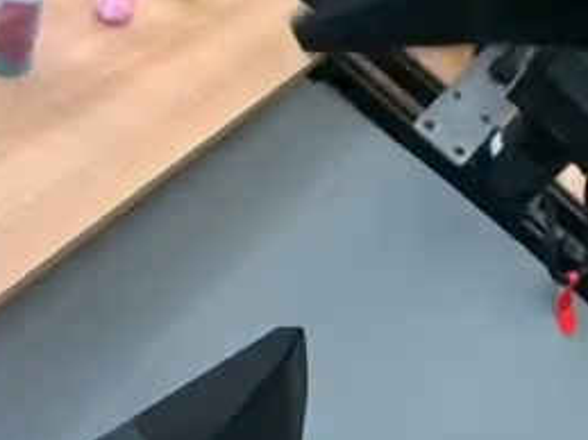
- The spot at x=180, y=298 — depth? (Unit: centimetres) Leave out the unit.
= 42.8
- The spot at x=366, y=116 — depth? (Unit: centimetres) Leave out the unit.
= 56.9
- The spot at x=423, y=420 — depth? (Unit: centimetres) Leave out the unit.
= 44.0
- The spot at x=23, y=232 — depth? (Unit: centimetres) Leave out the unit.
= 36.8
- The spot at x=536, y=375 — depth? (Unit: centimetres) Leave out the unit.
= 49.0
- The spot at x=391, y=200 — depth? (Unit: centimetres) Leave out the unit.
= 52.9
